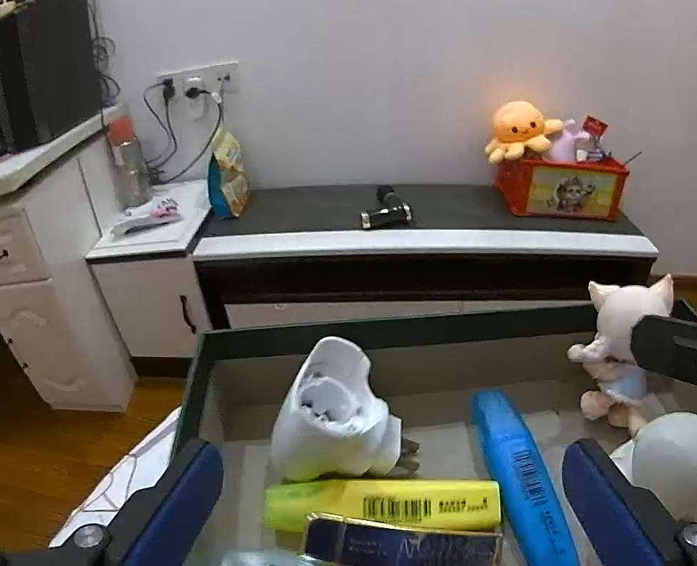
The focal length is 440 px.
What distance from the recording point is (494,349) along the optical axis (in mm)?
222

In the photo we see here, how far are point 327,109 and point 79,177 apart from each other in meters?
0.690

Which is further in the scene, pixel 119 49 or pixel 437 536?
pixel 119 49

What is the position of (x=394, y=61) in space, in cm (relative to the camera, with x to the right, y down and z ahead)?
(11.2, -60.3, 109.1)

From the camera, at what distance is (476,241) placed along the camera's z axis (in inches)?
38.86

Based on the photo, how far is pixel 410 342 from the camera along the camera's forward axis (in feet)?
0.713

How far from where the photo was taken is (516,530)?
0.526 ft

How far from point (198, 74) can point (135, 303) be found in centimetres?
65.0

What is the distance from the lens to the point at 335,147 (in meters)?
1.235

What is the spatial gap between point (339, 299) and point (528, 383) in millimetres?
833

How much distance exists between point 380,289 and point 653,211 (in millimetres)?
1066

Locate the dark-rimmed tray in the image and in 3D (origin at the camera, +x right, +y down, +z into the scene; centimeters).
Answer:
[385, 326], at (1.8, 2.1, 21.3)

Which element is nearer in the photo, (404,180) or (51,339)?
(51,339)

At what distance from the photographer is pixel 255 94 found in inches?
45.19

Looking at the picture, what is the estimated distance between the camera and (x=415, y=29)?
103.4 cm

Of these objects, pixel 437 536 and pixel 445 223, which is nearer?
pixel 437 536

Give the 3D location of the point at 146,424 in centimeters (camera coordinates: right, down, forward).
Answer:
(-57.2, 38.0, 109.8)

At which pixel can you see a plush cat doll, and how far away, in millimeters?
[614, 349], 188 millimeters

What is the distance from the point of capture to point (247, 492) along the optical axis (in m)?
0.193
